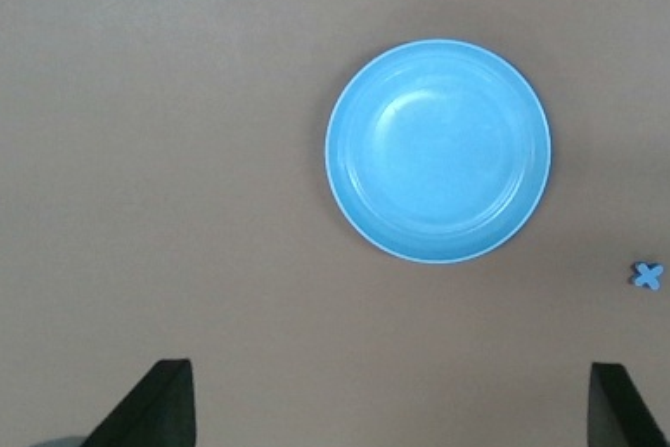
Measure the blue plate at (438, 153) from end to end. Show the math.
Real size: about 20.1 cm
Opposite edges: (324, 152), (551, 152)
Size in pixels = 551 - 324 = 227 px
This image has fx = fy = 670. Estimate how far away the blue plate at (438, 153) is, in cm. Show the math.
Depth = focal length * real size / size in pixels = 670 * 20.1 / 227 = 59.3 cm
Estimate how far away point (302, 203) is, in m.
0.620
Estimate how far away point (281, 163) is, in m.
0.615
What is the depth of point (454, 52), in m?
0.593
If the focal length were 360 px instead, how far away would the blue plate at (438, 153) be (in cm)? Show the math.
Depth = focal length * real size / size in pixels = 360 * 20.1 / 227 = 31.9 cm
